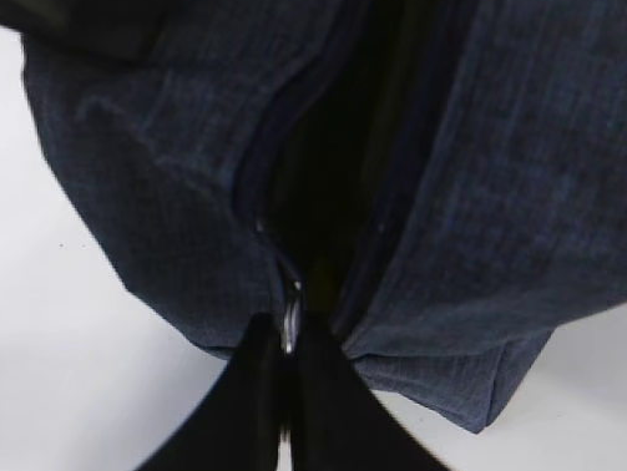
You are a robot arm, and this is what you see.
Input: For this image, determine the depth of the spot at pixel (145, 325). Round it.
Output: About 31cm.
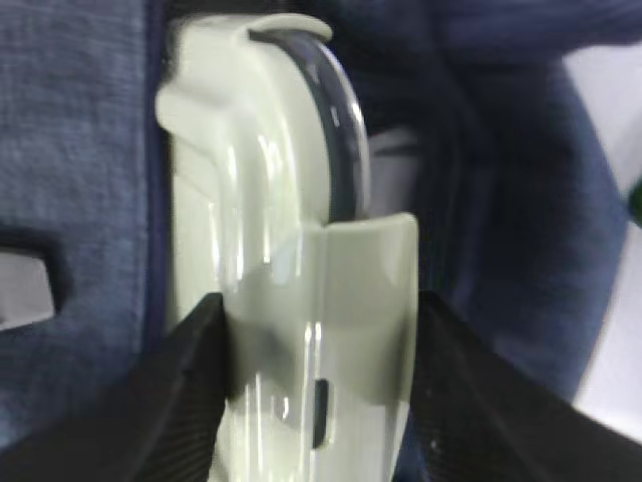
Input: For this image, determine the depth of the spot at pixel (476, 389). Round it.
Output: About 8cm.
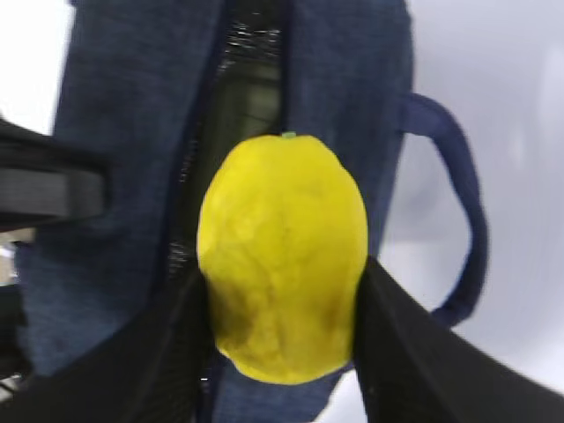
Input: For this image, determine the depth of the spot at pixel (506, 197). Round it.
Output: About 28cm.
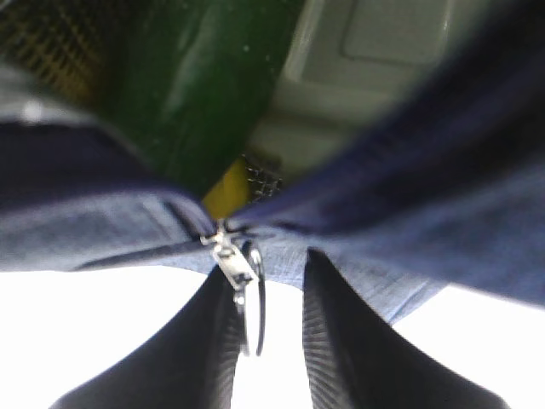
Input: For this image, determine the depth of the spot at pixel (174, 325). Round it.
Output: About 8cm.
